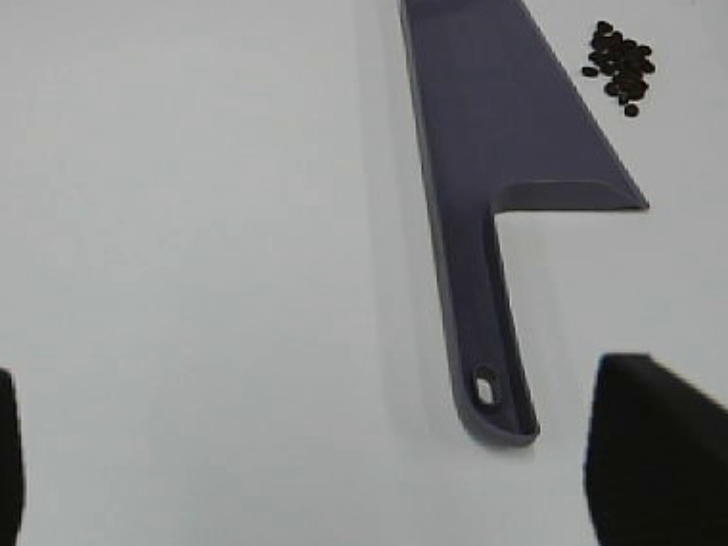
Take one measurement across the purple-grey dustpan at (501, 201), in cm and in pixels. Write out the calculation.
Real size ~ 9.7 cm
Endpoints: (427, 212), (634, 184)
Size in the image = sqrt((634 - 427)**2 + (212 - 184)**2) = 209 px
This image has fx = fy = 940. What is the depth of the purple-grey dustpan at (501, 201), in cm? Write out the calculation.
Distance = focal length * real size / size in the image = 940 * 9.7 / 209 = 43.6 cm
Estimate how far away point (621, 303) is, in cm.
38.8
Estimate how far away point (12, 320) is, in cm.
37.8
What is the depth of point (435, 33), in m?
0.478
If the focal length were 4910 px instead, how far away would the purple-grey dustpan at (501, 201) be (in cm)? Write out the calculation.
Distance = focal length * real size / size in the image = 4910 * 9.7 / 209 = 227.9 cm
